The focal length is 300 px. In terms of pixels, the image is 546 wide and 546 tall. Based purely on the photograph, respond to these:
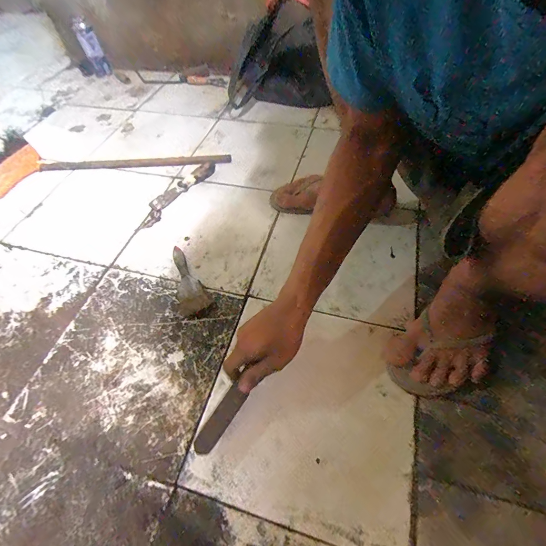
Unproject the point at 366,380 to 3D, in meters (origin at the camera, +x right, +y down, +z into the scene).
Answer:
(0.146, 0.168, 0.475)

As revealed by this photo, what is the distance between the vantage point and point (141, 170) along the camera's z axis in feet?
2.721

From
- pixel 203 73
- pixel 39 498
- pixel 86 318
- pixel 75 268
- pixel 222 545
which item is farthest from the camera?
pixel 203 73

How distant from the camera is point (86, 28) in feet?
3.514

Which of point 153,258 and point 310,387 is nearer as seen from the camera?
point 310,387

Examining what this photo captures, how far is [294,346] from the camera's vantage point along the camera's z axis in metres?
0.400

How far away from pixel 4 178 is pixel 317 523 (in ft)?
3.471

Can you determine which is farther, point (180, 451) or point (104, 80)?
point (104, 80)

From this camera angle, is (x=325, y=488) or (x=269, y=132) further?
(x=269, y=132)

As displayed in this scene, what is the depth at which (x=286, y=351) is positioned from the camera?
1.298 feet

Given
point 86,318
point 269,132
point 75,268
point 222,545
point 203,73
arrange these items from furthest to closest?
point 203,73
point 269,132
point 75,268
point 86,318
point 222,545

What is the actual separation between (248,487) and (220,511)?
4.2 cm

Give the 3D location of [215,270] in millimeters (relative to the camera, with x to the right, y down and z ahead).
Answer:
(-114, -5, 606)

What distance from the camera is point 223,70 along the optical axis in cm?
113.2

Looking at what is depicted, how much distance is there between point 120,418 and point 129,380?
5.6 centimetres

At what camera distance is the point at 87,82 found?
1204mm

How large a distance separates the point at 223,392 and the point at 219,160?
59.7cm

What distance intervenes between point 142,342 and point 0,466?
0.241m

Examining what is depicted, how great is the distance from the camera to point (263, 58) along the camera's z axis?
869 mm

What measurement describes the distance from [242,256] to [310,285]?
24.9 centimetres

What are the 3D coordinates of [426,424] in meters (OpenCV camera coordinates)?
(0.214, 0.211, 0.423)

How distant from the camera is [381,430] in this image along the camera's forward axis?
0.432 m

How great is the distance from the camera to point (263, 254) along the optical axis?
2.050ft
